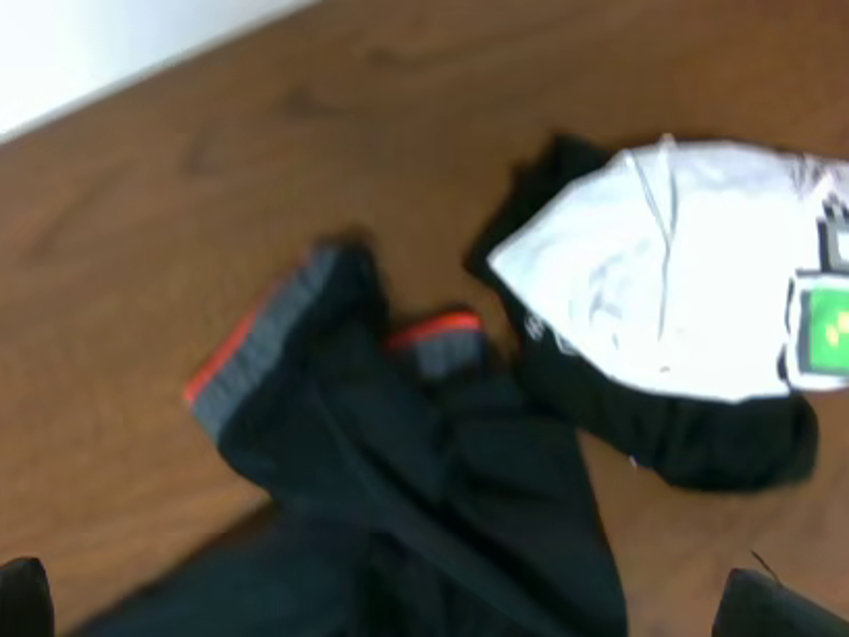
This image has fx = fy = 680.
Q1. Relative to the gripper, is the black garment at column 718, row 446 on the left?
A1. no

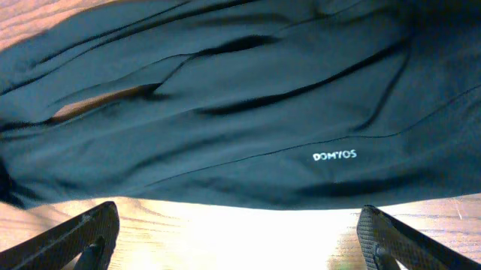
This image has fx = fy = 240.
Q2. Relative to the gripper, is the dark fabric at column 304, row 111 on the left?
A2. no

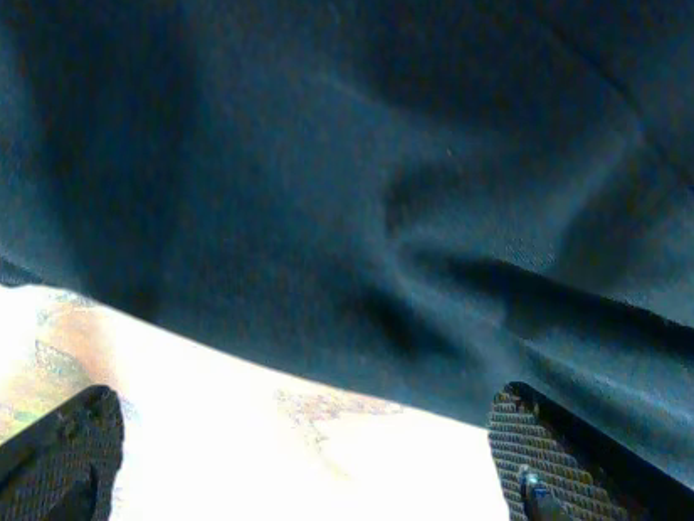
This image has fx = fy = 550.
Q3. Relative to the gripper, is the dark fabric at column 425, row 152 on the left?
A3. no

